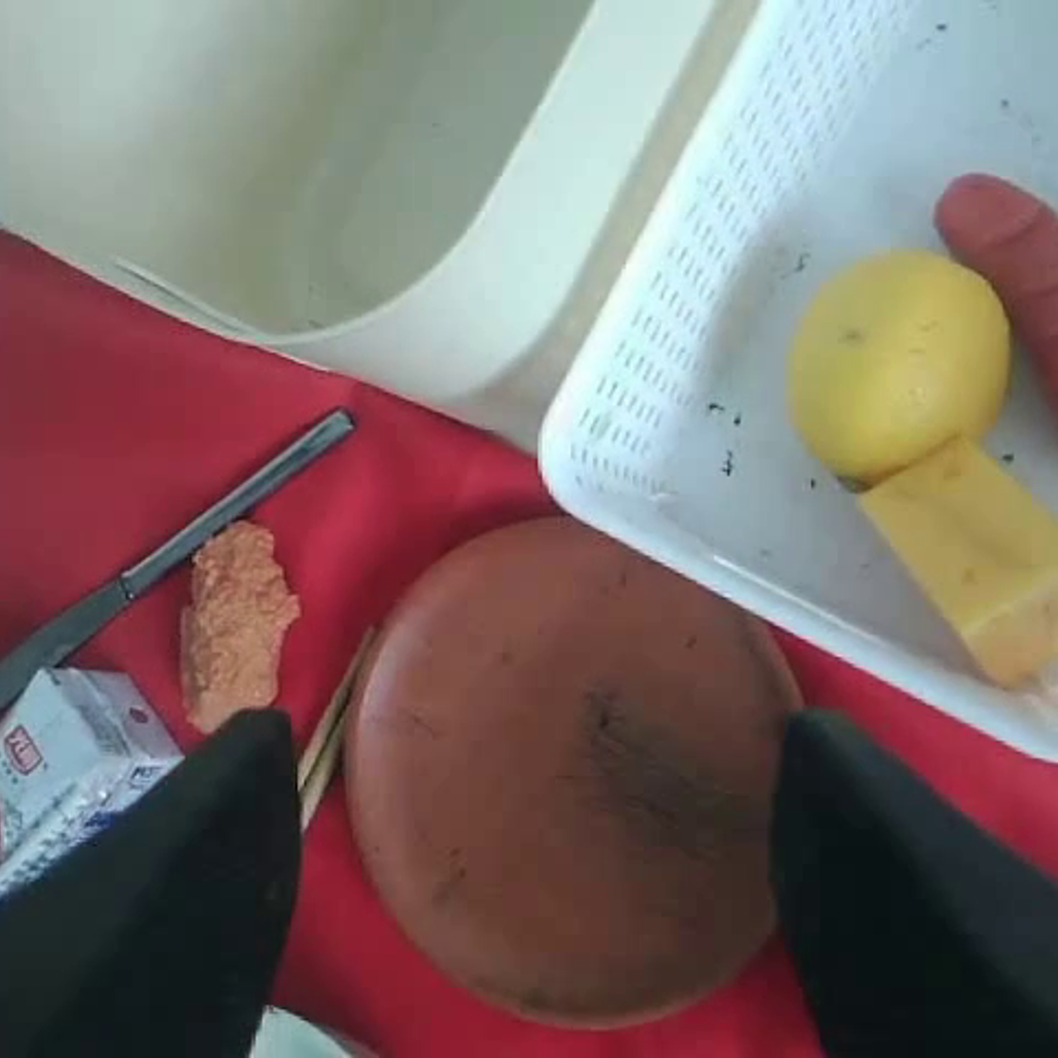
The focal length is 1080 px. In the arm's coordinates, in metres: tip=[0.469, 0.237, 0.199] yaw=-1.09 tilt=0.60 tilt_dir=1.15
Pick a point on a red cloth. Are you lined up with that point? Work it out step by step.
Red cloth: at (84, 424)
Where the gripper would land if it went straight down: (810, 673)
Gap right in the image ≈ -0.279 m
Gap up in the image ≈ 0.086 m
Image right, in the arm's axes = (cos(yaw), sin(yaw)) = (cos(-1.09), sin(-1.09)) = (0.462, -0.887)
Image up, in the arm's axes = (-sin(yaw), cos(yaw)) = (0.887, 0.462)
Move = gap right × image right + gap up × image up = -0.279 × (0.462, -0.887) + 0.086 × (0.887, 0.462) = (-0.053, 0.287) m
New position = tip + move = (0.469, 0.237) + (-0.053, 0.287) = (0.416, 0.524) m
Distance to move = √((-0.053)² + 0.287²) = 0.292 m
Lined up (within 0.02 m)? 0.292 ≥ 0.02, so no
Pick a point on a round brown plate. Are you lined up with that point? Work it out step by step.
Round brown plate: at (565, 728)
Where the gripper would land if it went straight down: (810, 673)
Gap right in the image ≈ -0.075 m
Gap up in the image ≈ -0.020 m
Image right, in the arm's axes = (cos(yaw), sin(yaw)) = (cos(-1.09), sin(-1.09)) = (0.462, -0.887)
Image up, in the arm's axes = (-sin(yaw), cos(yaw)) = (0.887, 0.462)
Move = gap right × image right + gap up × image up = -0.075 × (0.462, -0.887) + (-0.020) × (0.887, 0.462) = (-0.052, 0.057) m
New position = tip + move = (0.469, 0.237) + (-0.052, 0.057) = (0.417, 0.294) m
Distance to move = √((-0.052)² + 0.057²) = 0.077 m
Lined up (within 0.02 m)? 0.077 ≥ 0.02, so no
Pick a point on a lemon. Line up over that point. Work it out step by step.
Lemon: at (898, 364)
Where the gripper would land if it went straight down: (810, 673)
Gap right in the image ≈ 0.029 m
Gap up in the image ≈ 0.081 m
Image right, in the arm's axes = (cos(yaw), sin(yaw)) = (cos(-1.09), sin(-1.09)) = (0.462, -0.887)
Image up, in the arm's axes = (-sin(yaw), cos(yaw)) = (0.887, 0.462)
Move = gap right × image right + gap up × image up = 0.029 × (0.462, -0.887) + 0.081 × (0.887, 0.462) = (0.085, 0.012) m
New position = tip + move = (0.469, 0.237) + (0.085, 0.012) = (0.554, 0.249) m
Distance to move = √(0.085² + 0.012²) = 0.086 m
Lined up already (within 0.02 m)? 0.086 ≥ 0.02, so no
